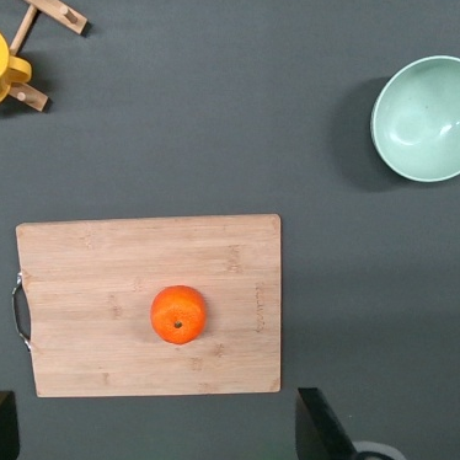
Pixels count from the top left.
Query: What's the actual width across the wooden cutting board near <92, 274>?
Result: I'd estimate 323 millimetres.
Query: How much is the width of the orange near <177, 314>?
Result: I'd put it at 65 millimetres.
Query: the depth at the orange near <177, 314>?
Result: Approximately 557 millimetres.
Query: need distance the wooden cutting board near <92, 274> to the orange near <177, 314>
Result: I'd say 128 millimetres.
